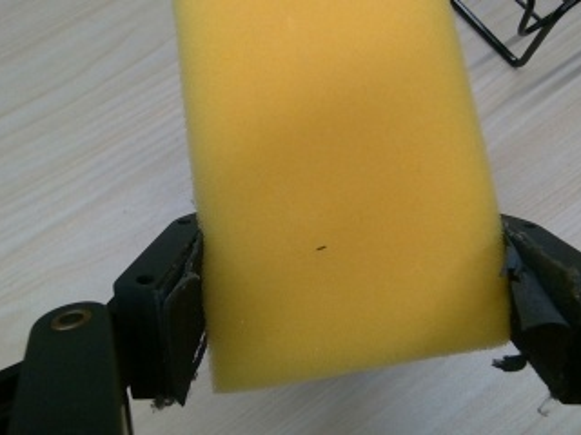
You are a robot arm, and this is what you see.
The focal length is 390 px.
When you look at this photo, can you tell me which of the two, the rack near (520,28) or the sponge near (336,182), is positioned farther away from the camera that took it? The rack is further away.
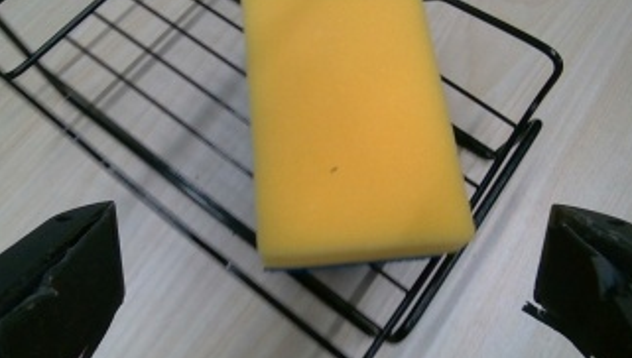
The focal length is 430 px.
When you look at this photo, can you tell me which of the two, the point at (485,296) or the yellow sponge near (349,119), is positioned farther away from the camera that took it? The point at (485,296) is further away.
